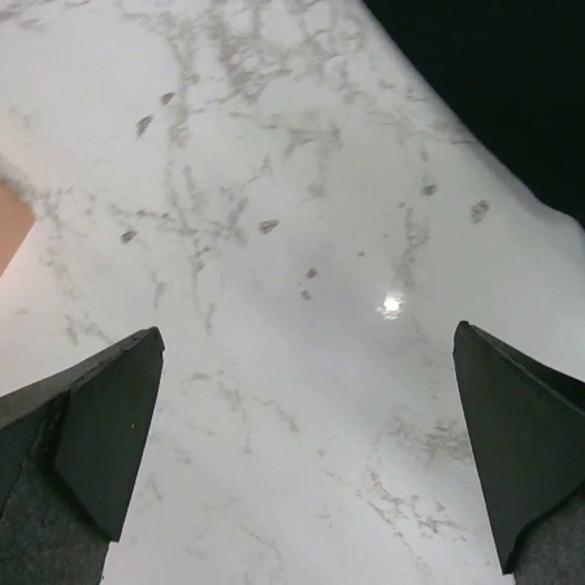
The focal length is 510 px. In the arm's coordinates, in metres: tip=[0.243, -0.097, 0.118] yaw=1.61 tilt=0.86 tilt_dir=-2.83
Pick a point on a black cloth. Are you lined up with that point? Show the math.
Black cloth: pixel (580, 65)
Spot straight below the gripper: (376, 299)
Offset right in the picture: about 0.086 m
Offset up in the picture: about 0.099 m
Picture right, in the arm's axes = (cos(yaw), sin(yaw)) = (cos(1.61), sin(1.61)) = (-0.039, 0.999)
Picture up, in the arm's axes = (-sin(yaw), cos(yaw)) = (-0.999, -0.039)
Move = offset right * picture right + offset up * picture up = 0.086 * (-0.039, 0.999) + 0.099 * (-0.999, -0.039) = (-0.102, 0.082) m
New position = tip + move = (0.243, -0.097) + (-0.102, 0.082) = (0.141, -0.015) m
Length of the move = sqrt((-0.102)^2 + 0.082^2) = 0.131 m
Lined up (within 0.02 m)? 0.131 >= 0.02, so no
